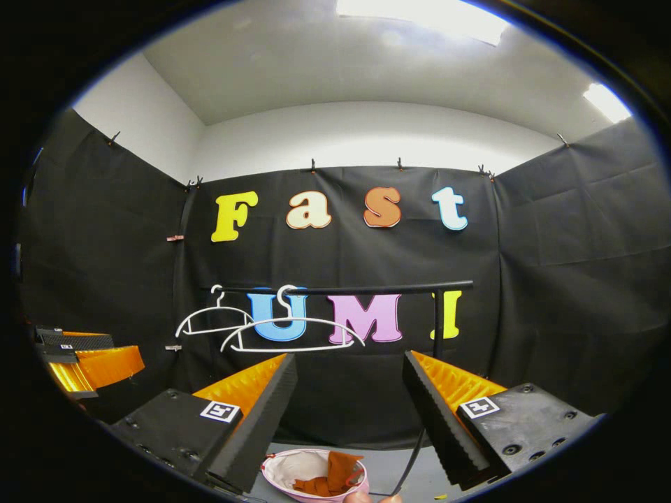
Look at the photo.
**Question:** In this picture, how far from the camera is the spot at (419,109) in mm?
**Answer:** 1640 mm

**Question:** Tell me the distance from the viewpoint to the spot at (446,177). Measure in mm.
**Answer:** 1117 mm

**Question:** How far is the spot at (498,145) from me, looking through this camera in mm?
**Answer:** 1462 mm

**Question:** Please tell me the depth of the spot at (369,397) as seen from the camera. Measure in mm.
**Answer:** 868 mm

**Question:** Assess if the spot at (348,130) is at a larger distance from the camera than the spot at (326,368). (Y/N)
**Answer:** Y

